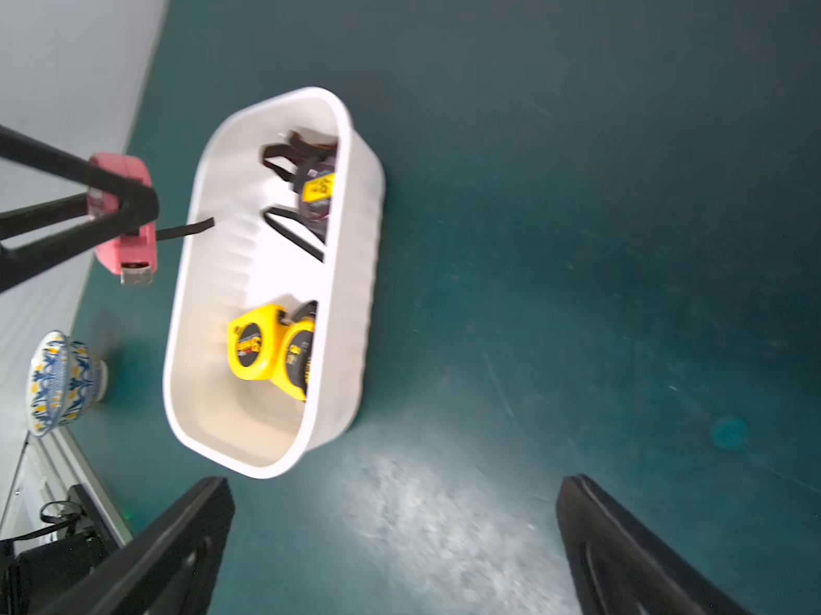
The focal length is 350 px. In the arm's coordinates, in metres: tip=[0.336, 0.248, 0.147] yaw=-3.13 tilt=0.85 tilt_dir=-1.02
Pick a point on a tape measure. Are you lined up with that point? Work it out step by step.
Tape measure: at (269, 337)
Where the gripper would land if it went straight down: (506, 445)
Offset right in the picture ≈ -0.175 m
Offset up in the picture ≈ 0.068 m
Picture right, in the arm's axes = (cos(yaw), sin(yaw)) = (cos(-3.13), sin(-3.13)) = (-1.000, -0.012)
Picture up, in the arm's axes = (-sin(yaw), cos(yaw)) = (0.012, -1.000)
Move = offset right × picture right + offset up × picture up = -0.175 × (-1.000, -0.012) + 0.068 × (0.012, -1.000) = (0.176, -0.066) m
Target = tip + move = (0.336, 0.248) + (0.176, -0.066) = (0.512, 0.182) m
Length of the move = √(0.176² + (-0.066)²) = 0.188 m
Lined up (within 0.02 m)? 0.188 ≥ 0.02, so no
